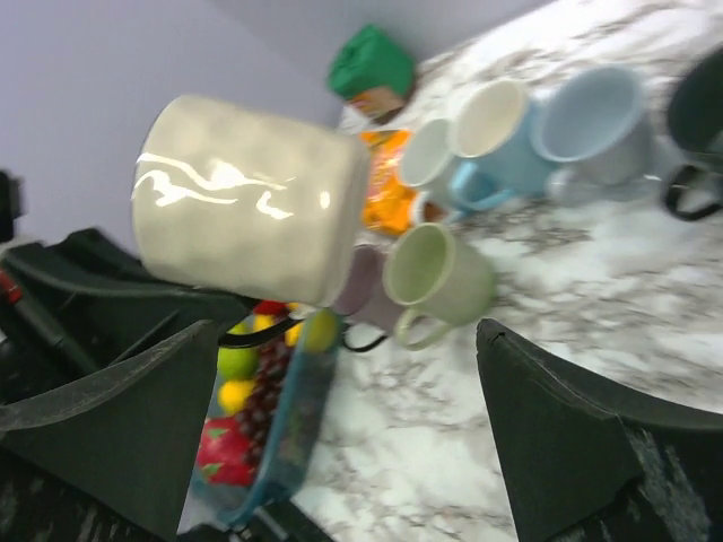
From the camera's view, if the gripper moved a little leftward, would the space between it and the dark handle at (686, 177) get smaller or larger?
Larger

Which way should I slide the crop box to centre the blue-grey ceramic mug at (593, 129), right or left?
Right

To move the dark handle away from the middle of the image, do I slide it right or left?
Right

